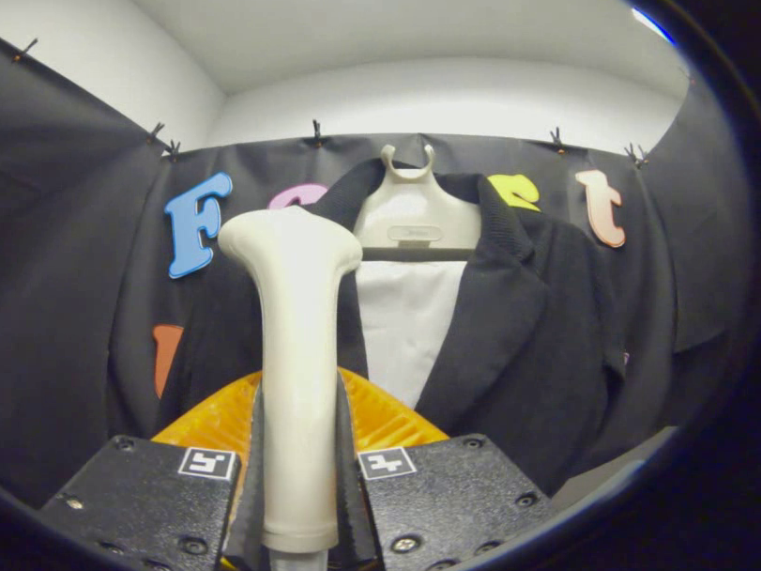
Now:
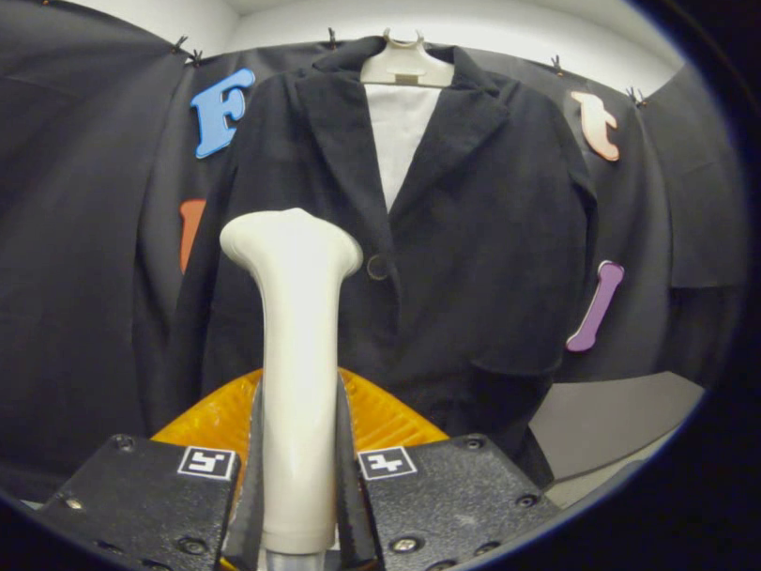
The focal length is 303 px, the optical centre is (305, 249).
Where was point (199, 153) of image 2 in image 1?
[172, 272]
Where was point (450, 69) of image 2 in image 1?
[471, 213]
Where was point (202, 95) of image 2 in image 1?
[176, 200]
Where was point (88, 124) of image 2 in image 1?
[55, 226]
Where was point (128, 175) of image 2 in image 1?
[98, 286]
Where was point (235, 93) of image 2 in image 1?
[210, 203]
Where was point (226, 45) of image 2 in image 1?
[207, 137]
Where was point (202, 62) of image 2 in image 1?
[179, 157]
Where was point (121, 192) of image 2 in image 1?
[91, 305]
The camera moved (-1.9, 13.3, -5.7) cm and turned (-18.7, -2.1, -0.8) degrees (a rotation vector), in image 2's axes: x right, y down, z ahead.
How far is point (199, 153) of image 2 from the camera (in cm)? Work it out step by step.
Match in image 1: (172, 272)
Lens distortion: too large to triangulate
Depth ~ 83.5 cm
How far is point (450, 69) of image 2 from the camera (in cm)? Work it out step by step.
Match in image 1: (471, 213)
Lens distortion: too large to triangulate
Depth ~ 25.0 cm
